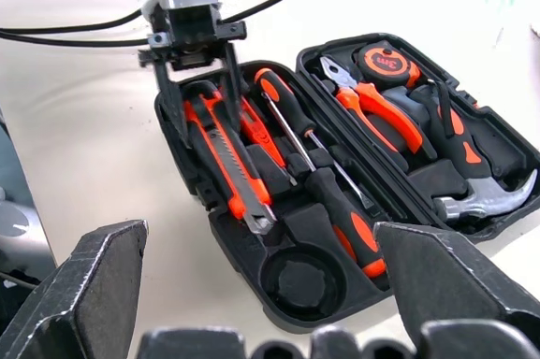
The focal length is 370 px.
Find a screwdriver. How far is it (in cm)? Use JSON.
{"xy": [351, 228], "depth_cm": 26.7}
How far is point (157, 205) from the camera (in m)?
0.29
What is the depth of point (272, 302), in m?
0.24
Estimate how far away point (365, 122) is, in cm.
32.6
